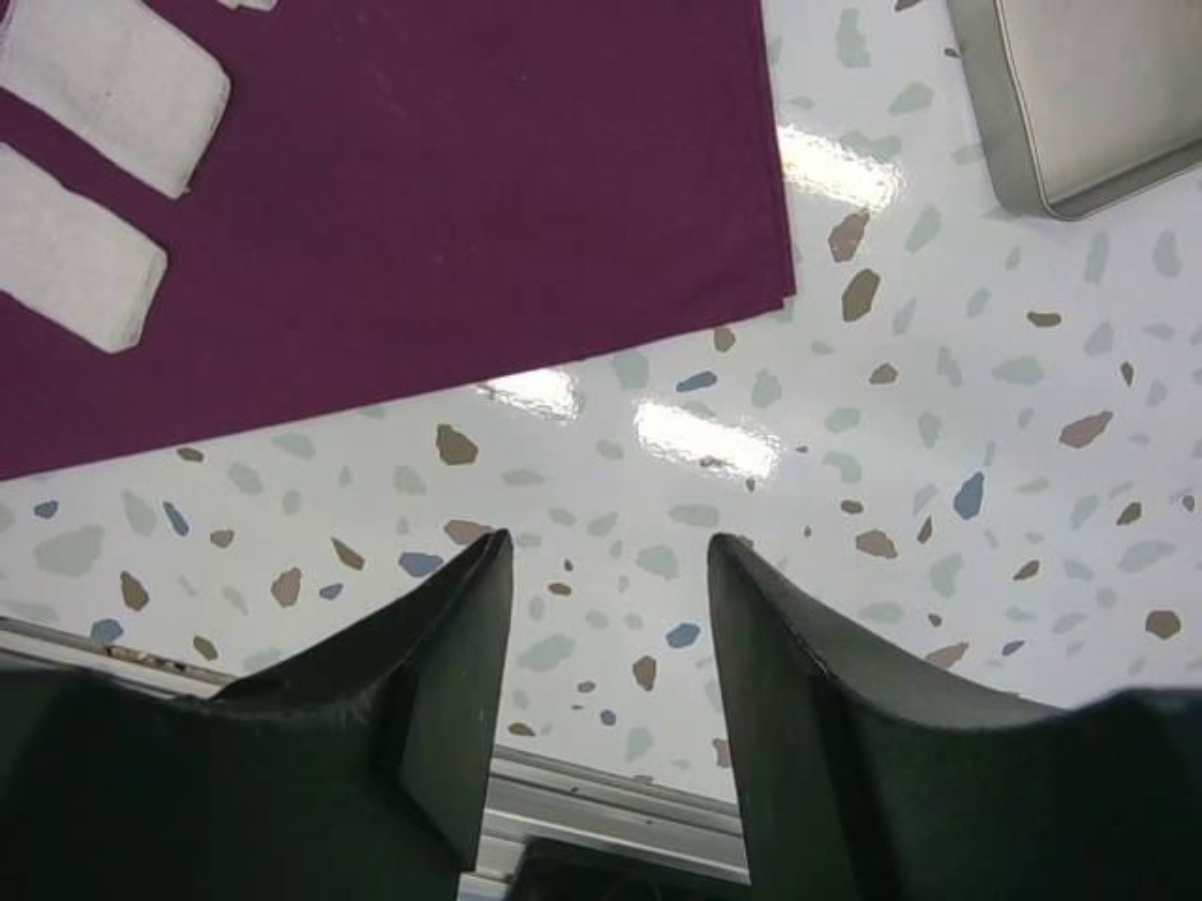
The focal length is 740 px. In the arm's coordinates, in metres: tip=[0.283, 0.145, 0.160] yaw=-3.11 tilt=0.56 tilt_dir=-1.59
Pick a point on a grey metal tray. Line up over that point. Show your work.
Grey metal tray: at (1082, 85)
Spot straight below the gripper: (601, 388)
Error right in the picture ≈ 0.172 m
Error up in the picture ≈ 0.109 m
Picture right, in the arm's axes = (cos(yaw), sin(yaw)) = (cos(-3.11), sin(-3.11)) = (-1.000, -0.032)
Picture up, in the arm's axes = (-sin(yaw), cos(yaw)) = (0.032, -1.000)
Move = error right × picture right + error up × picture up = 0.172 × (-1.000, -0.032) + 0.109 × (0.032, -1.000) = (-0.169, -0.115) m
New position = tip + move = (0.283, 0.145) + (-0.169, -0.115) = (0.114, 0.030) m
Distance to move = √((-0.169)² + (-0.115)²) = 0.204 m
Lined up before moving (within 0.02 m)? 0.204 ≥ 0.02, so no
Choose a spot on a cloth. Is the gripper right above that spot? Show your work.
Cloth: at (85, 271)
Spot straight below the gripper: (601, 388)
Error right in the picture ≈ -0.188 m
Error up in the picture ≈ 0.047 m
Picture right, in the arm's axes = (cos(yaw), sin(yaw)) = (cos(-3.11), sin(-3.11)) = (-1.000, -0.032)
Picture up, in the arm's axes = (-sin(yaw), cos(yaw)) = (0.032, -1.000)
Move = error right × picture right + error up × picture up = -0.188 × (-1.000, -0.032) + 0.047 × (0.032, -1.000) = (0.190, -0.041) m
New position = tip + move = (0.283, 0.145) + (0.190, -0.041) = (0.473, 0.104) m
Distance to move = √(0.190² + (-0.041)²) = 0.194 m
Lined up (within 0.02 m)? 0.194 ≥ 0.02, so no
